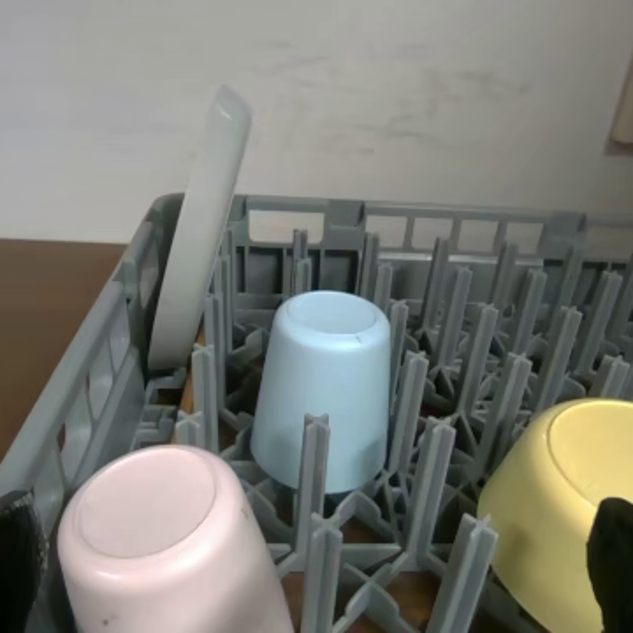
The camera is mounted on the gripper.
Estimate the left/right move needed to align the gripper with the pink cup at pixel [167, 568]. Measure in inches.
It comes to 1.6in to the left.
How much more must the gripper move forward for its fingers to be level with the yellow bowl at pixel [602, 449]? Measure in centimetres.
Still 11.7cm.
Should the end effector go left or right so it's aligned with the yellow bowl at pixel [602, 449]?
Right, I think.
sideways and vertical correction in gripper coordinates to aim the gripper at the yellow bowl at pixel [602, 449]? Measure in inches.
Move 4.6in to the right and 3.0in down.
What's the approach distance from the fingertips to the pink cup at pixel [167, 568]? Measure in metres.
Estimated 0.045m.
